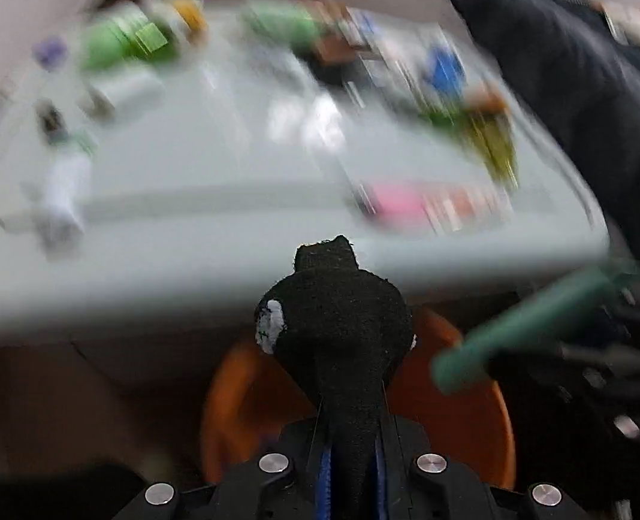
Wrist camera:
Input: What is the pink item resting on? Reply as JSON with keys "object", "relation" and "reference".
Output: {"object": "pink item", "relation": "on", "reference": "white table"}
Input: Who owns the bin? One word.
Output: Unknown
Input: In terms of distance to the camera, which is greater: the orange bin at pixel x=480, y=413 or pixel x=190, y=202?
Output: The orange bin at pixel x=480, y=413
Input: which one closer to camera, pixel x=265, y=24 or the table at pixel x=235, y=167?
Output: The table at pixel x=235, y=167
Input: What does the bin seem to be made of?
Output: Probably plastic
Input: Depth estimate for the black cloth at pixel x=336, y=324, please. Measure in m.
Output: 0.093 m
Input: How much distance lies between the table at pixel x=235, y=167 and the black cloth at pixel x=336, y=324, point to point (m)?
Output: 0.181 m
